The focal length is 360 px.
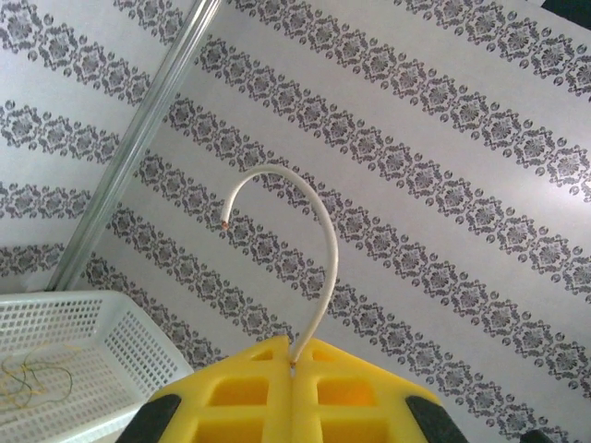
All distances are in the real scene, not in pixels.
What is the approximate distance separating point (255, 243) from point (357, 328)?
0.254 meters

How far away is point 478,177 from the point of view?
618 millimetres

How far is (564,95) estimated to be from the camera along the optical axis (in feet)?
1.913

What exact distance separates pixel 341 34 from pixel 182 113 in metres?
0.348

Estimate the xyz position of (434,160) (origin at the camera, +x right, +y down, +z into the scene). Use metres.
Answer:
(0.254, -0.113, 0.635)

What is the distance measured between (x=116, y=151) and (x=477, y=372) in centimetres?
81.3

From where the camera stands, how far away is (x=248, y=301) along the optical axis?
0.729m

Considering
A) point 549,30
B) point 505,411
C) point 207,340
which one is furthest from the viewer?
point 207,340

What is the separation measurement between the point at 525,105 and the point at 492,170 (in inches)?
4.59

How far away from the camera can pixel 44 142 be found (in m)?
0.603

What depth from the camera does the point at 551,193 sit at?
1.945 ft

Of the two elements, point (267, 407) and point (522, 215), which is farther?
point (522, 215)

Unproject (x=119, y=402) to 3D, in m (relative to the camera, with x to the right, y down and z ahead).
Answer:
(-0.292, 0.307, 0.618)

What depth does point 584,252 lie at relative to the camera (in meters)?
0.585

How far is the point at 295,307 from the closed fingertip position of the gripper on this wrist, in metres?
0.625

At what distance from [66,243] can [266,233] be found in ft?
1.461

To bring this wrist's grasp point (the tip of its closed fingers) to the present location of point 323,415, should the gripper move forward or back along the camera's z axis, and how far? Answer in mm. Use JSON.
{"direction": "back", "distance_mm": 35}

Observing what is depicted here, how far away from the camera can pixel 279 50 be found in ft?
2.271

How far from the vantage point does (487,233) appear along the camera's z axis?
24.38 inches

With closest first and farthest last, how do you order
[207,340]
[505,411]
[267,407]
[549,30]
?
[267,407] < [549,30] < [505,411] < [207,340]

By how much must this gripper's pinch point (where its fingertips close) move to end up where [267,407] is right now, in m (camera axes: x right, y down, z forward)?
(-0.005, -0.003, -0.033)

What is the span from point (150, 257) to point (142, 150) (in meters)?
0.227

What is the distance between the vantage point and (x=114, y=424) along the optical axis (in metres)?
0.521

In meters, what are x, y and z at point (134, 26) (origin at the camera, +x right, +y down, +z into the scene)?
(-0.268, -0.343, 0.622)

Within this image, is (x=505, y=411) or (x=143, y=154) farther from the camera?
(x=143, y=154)

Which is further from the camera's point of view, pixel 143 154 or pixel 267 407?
pixel 143 154

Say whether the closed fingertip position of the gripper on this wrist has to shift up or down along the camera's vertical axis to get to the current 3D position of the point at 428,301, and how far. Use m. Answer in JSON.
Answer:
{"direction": "down", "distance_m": 0.103}
